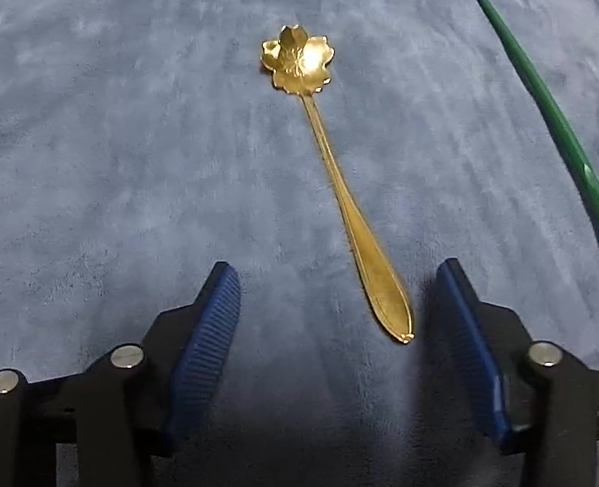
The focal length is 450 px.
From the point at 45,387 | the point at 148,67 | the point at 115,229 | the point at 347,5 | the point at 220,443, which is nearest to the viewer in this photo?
the point at 45,387

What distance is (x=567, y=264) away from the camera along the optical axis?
0.454 feet

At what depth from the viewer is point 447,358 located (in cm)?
12.4

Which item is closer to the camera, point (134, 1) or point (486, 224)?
point (486, 224)

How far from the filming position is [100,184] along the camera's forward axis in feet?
0.451

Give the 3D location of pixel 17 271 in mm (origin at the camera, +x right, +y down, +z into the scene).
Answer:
(-89, 13, 123)

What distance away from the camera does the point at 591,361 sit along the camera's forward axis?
12.4 cm

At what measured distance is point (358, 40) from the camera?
17.3 cm

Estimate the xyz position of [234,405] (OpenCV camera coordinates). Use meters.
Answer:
(-0.018, 0.045, 0.116)

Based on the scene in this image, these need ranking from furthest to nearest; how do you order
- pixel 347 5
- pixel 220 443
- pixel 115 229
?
pixel 347 5, pixel 115 229, pixel 220 443

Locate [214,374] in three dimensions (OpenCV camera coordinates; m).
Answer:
(-0.020, 0.031, 0.101)

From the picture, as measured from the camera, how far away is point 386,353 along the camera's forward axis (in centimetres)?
12.4

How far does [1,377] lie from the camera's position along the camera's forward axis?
0.241 feet

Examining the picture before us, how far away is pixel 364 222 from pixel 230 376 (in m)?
0.062

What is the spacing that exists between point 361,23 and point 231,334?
142 millimetres

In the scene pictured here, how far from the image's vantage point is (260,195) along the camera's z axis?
141 mm

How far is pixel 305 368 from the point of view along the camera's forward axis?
0.121 metres

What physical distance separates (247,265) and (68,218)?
0.061 m

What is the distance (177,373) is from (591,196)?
6.22 inches

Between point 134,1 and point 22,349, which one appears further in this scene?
point 134,1

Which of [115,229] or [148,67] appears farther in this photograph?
[148,67]

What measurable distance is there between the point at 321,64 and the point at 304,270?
7.7 centimetres
